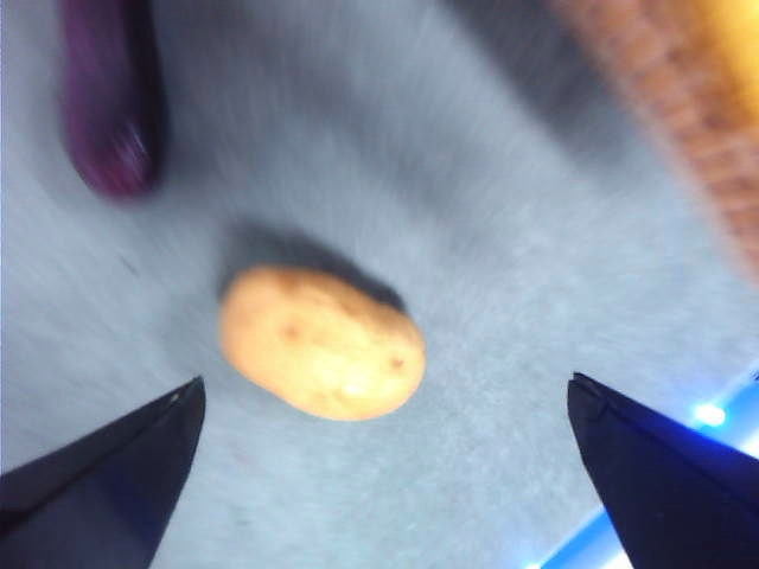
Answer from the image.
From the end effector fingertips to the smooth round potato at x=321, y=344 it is 9.2cm.
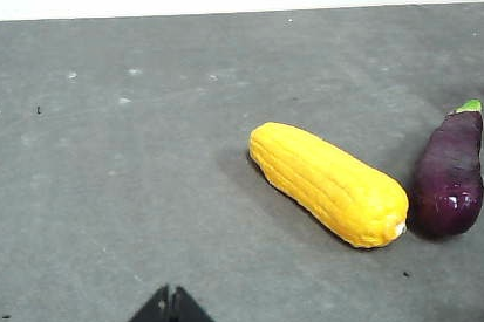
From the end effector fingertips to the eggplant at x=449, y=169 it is 25.9cm.
